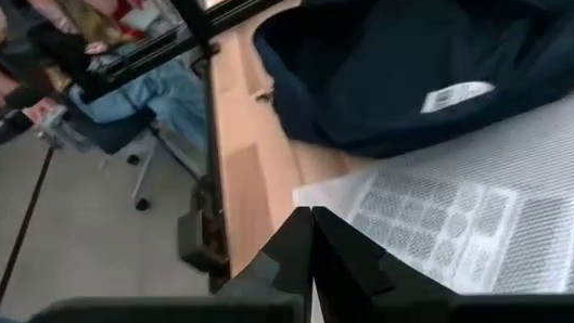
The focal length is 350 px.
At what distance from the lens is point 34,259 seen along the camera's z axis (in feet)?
6.473

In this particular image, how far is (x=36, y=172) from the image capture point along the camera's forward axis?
2546 mm

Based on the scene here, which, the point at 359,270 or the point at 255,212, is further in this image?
the point at 255,212

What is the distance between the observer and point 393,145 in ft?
1.007

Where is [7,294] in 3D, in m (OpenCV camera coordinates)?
(-1.542, 0.732, 1.891)

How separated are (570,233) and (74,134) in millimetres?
1829

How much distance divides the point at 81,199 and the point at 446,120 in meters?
2.322

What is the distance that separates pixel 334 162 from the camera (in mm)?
369

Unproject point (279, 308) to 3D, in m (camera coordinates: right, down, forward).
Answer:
(-0.001, 0.014, 0.034)

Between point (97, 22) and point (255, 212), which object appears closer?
point (255, 212)

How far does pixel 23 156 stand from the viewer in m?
2.786

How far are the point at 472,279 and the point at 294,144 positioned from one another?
0.223 m

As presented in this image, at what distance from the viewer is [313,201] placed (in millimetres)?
352

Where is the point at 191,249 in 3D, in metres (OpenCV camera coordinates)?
(-0.084, 0.078, 0.308)

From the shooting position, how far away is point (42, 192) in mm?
2353

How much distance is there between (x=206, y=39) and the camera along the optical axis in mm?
630

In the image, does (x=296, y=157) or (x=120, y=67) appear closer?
(x=296, y=157)

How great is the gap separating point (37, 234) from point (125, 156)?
0.696 meters

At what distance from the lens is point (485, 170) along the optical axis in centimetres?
30.0

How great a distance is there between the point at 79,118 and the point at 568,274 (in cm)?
168.2

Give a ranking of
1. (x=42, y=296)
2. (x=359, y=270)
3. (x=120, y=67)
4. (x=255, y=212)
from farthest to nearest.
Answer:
(x=42, y=296) > (x=120, y=67) > (x=255, y=212) > (x=359, y=270)

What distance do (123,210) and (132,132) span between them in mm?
599

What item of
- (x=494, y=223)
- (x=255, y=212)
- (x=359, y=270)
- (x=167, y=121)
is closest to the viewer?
(x=359, y=270)
